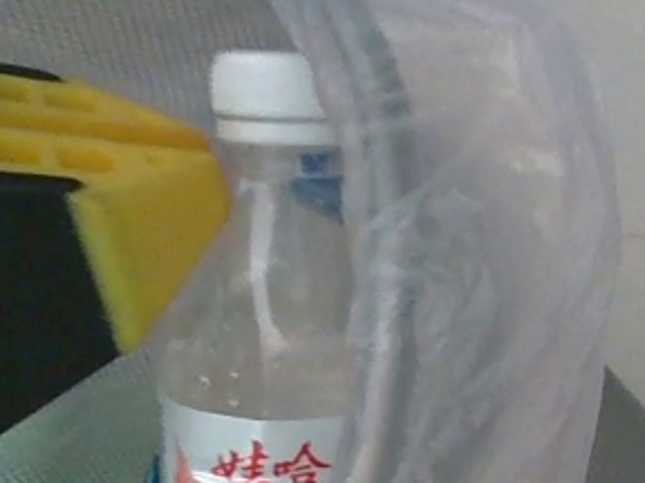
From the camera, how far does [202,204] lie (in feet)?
0.600

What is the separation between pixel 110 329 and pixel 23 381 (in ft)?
0.059

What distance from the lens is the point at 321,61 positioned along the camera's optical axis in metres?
0.148

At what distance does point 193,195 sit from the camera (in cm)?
18.0

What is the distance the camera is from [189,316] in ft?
0.626

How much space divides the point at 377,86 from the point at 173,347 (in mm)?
79

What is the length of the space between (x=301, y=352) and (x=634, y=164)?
300mm

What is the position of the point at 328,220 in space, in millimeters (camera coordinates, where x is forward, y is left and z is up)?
(182, -2, 4)

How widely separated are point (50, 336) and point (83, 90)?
0.202 feet

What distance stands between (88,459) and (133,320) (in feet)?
0.510

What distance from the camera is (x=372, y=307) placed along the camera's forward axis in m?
0.126

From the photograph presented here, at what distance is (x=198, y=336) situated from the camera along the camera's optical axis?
0.188m

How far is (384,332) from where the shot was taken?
124mm

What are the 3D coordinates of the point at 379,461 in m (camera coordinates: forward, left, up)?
(0.121, -0.008, -0.031)

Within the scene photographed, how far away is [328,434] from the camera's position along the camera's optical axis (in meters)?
0.176

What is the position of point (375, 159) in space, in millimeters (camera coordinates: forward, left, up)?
(135, -8, 12)

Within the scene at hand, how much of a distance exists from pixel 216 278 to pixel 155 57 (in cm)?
10.4

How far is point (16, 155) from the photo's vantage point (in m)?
0.173
